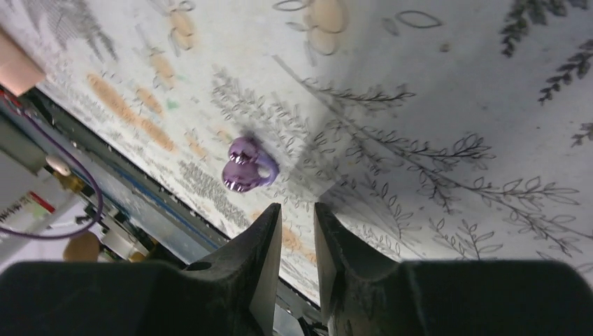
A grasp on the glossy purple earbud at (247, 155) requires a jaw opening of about 2.5 centimetres.
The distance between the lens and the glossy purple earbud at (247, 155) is 14.0 centimetres.
